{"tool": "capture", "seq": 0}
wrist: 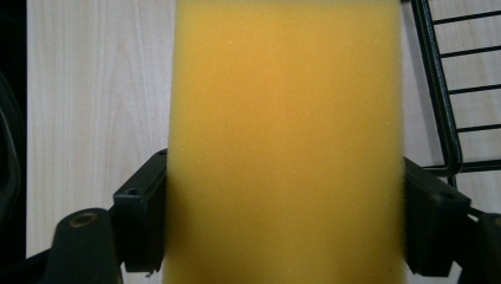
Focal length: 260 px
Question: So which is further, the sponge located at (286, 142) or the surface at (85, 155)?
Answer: the surface at (85, 155)

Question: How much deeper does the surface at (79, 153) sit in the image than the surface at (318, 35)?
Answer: around 104 mm

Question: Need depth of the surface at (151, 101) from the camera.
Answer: around 168 mm

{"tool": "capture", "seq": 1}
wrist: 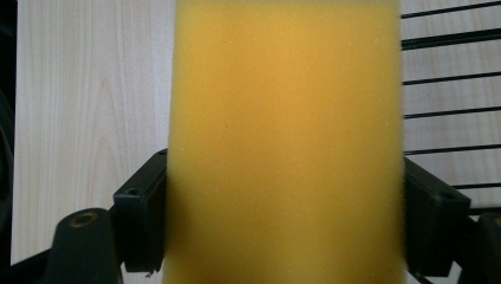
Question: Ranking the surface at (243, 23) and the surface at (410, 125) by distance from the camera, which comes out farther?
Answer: the surface at (410, 125)

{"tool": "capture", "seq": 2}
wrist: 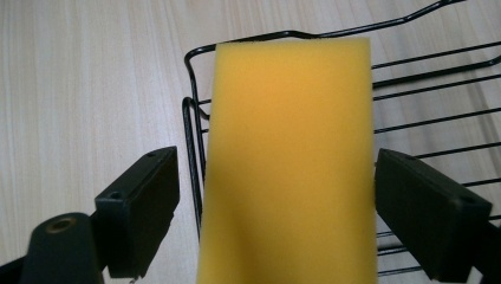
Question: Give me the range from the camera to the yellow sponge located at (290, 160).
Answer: around 100 mm

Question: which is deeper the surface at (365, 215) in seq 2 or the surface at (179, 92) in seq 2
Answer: the surface at (179, 92) in seq 2

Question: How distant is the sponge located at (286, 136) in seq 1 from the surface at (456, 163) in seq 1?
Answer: around 146 mm

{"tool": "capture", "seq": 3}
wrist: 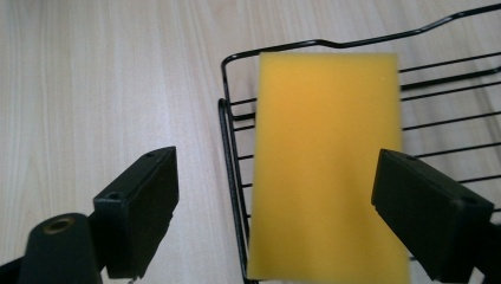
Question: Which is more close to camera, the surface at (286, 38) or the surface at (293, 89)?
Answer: the surface at (293, 89)

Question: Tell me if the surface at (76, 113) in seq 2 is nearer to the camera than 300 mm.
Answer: yes

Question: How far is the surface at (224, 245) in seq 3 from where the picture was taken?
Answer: around 181 mm

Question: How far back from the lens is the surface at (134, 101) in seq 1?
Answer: around 180 mm

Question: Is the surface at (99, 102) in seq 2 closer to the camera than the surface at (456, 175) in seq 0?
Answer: no

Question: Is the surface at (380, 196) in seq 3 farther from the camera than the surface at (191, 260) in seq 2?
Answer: no

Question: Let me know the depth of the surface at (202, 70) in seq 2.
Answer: around 192 mm

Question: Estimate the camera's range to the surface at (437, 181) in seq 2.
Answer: around 66 mm

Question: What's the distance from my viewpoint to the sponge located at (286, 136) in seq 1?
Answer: around 61 mm

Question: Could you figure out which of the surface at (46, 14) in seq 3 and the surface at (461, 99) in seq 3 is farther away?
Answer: the surface at (46, 14) in seq 3

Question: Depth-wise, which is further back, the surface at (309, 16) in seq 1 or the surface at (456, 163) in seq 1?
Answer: the surface at (456, 163) in seq 1

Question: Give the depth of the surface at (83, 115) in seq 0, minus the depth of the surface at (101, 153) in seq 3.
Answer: -33 mm

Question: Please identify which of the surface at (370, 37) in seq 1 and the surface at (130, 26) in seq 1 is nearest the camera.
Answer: the surface at (370, 37) in seq 1

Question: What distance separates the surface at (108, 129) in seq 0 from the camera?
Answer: around 169 mm

